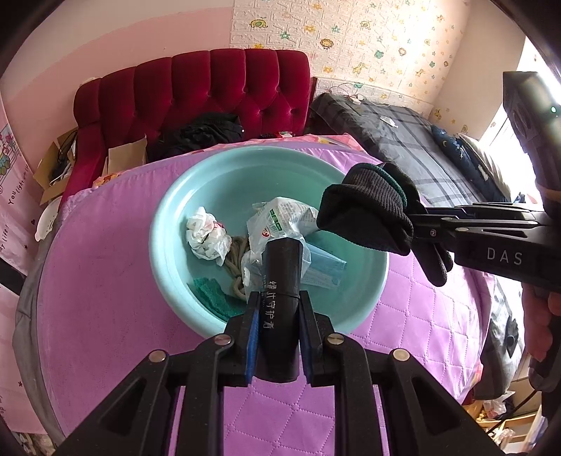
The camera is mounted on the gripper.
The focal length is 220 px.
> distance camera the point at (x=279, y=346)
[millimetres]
About 96 millimetres
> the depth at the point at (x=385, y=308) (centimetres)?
About 28.6 centimetres
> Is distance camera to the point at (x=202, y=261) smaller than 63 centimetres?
Yep
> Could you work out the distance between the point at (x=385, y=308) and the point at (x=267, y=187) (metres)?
About 0.259 metres
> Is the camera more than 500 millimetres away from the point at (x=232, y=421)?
Nope
